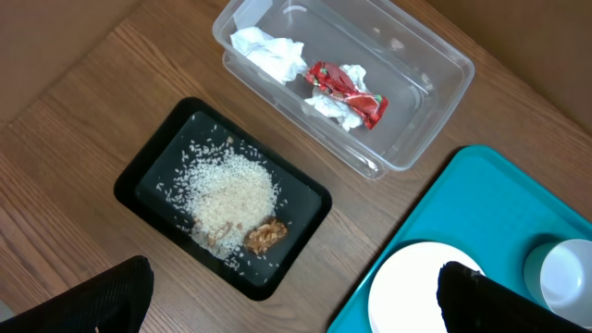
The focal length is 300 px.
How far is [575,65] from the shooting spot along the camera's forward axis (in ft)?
1.410

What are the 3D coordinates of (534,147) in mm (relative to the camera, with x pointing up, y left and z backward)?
(33, -393, -493)

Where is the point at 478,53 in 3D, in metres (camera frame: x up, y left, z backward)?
(0.197, -0.311, -0.511)

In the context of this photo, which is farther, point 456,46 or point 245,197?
point 456,46

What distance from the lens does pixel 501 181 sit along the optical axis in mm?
481

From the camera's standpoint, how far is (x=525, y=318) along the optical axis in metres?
0.062

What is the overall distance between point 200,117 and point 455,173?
1.364ft

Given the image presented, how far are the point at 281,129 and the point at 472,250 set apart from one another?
0.352 m

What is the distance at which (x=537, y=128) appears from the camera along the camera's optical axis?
1.634ft

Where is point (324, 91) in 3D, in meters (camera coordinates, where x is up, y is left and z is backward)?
(0.109, -0.038, -0.428)

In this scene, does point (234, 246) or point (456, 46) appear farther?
point (456, 46)

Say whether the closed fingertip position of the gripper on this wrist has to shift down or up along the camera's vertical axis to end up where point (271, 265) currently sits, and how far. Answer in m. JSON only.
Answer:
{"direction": "down", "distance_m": 0.113}

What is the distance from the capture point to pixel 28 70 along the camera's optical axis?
0.427 m

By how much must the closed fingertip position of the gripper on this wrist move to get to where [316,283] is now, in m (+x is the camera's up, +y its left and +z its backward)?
(-0.140, -0.030, -0.354)

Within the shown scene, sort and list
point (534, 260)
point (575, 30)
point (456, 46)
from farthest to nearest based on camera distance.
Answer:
point (456, 46) > point (534, 260) > point (575, 30)

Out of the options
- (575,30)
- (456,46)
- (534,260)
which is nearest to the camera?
(575,30)

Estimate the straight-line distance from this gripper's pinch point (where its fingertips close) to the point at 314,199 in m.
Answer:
0.370

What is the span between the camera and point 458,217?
470 millimetres

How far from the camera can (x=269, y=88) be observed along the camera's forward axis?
0.459m

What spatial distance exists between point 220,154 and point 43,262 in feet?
0.989

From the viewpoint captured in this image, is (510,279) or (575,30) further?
(510,279)

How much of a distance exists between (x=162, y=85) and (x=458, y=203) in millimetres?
506

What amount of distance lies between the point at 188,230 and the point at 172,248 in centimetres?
3.4

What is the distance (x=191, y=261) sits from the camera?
1.459 ft

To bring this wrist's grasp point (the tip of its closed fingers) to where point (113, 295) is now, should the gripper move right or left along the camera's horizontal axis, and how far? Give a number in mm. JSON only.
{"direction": "left", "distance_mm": 46}

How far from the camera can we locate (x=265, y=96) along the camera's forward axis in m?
0.479

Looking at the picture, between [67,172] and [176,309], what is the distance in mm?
266
